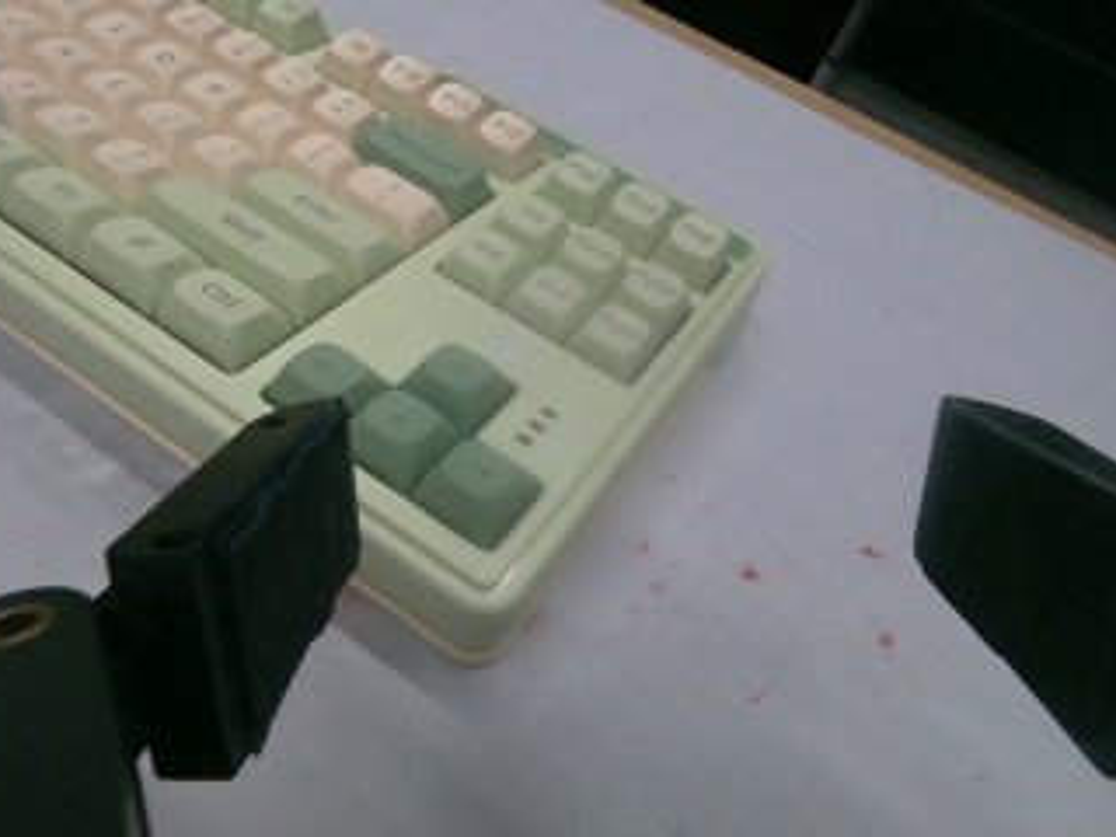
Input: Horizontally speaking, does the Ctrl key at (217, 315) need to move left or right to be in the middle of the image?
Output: right
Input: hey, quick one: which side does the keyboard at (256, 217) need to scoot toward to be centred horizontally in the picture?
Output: right
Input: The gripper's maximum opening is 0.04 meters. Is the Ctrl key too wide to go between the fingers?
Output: no
